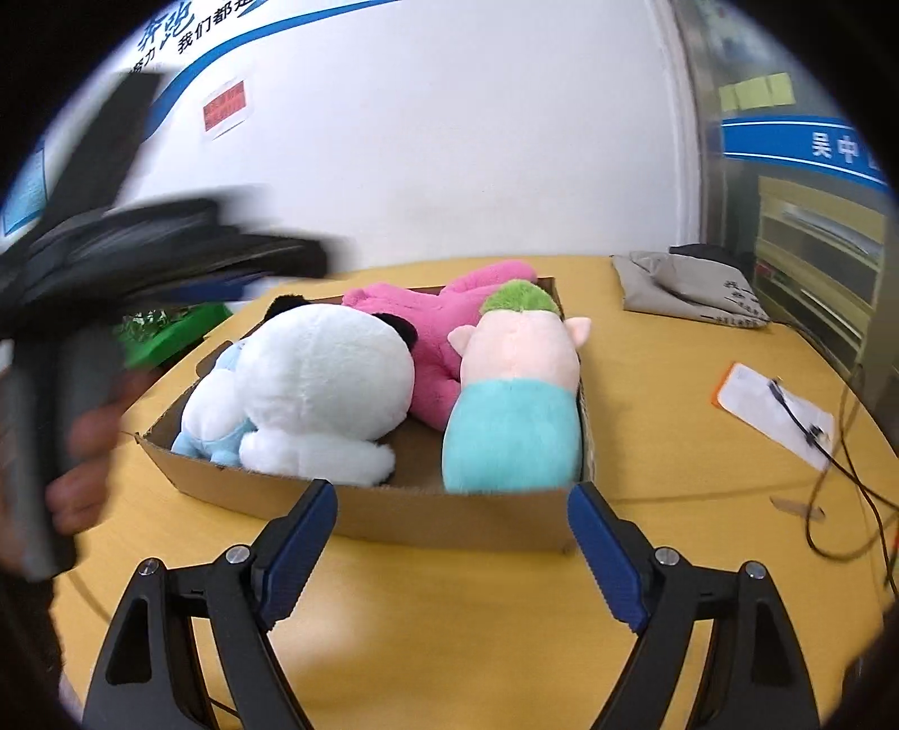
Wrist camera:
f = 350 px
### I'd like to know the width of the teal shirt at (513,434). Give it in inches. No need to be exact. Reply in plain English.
In reality, the teal shirt at (513,434) is 3 inches wide.

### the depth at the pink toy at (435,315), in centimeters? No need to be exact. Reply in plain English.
The z-distance from the camera to the pink toy at (435,315) is 37 centimeters.

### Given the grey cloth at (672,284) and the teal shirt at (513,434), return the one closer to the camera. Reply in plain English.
Measured from the camera, the closer of the grey cloth at (672,284) and the teal shirt at (513,434) is the teal shirt.

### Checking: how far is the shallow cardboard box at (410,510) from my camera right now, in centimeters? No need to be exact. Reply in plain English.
The distance from the camera to the shallow cardboard box at (410,510) is 21 centimeters.

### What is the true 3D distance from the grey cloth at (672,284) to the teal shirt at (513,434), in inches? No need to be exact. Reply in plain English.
The distance of the grey cloth at (672,284) from the teal shirt at (513,434) is about 21 inches.

